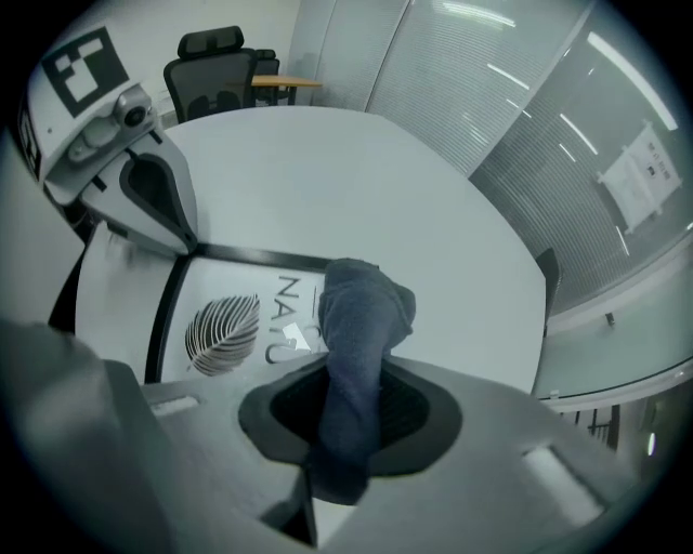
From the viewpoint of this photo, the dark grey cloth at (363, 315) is 10 centimeters away.
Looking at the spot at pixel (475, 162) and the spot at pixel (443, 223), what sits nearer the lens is the spot at pixel (443, 223).
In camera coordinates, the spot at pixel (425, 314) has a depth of 17 centimeters.
